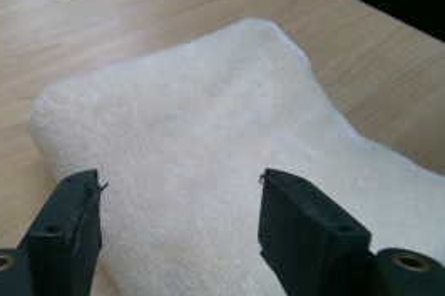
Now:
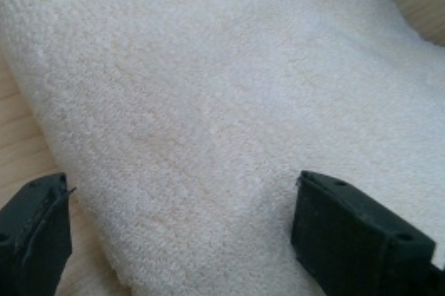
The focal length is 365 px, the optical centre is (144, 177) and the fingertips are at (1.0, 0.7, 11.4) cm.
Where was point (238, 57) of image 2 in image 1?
[220, 177]
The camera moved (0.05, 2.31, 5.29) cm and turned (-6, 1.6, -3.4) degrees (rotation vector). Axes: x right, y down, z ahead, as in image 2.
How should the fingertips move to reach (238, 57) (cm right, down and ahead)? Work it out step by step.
Match in image 1: (220, 177)
Lens distortion: small
Without the rotation = (220, 177) rotated by (6, -1.6, 3.4) degrees = (211, 143)
Parallax in y = 143 - 57 = 86 px
Pixels from centre = 143 - 177 = -34 px
Depth = (focal length × move down - pixels from centre × move ahead) / parallax = (365 × 2.31 - (-34) × 5.29) / 86 = (843.15 - (-179.86)) / 86 = 1023.01 / 86 = 11.9 cm
Right of the camera = (x - centre x) × depth / focal length = (238 - 144) × 11.9 / 365 = 3.1 cm
Down from the camera = (y - centre y) × depth / focal length = (57 - 177) × 11.9 / 365 = -3.9 cm
Offset = (right, down, depth) - fingertips = (3.1, -3.9, 11.9) - (1.0, 0.7, 11.4) = (2.1, -4.6, 0.5) cm
Between the fingers? no
